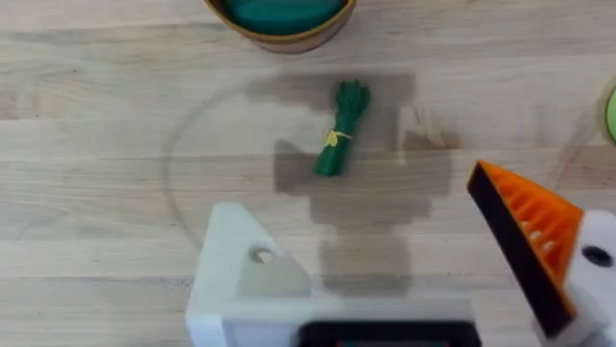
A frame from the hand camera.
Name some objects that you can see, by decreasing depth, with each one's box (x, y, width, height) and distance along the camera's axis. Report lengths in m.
green toy asparagus bundle: [313, 81, 57, 95]; 0.375 m
light green round object: [605, 90, 11, 51]; 0.365 m
brown bowl: [205, 0, 151, 54]; 0.333 m

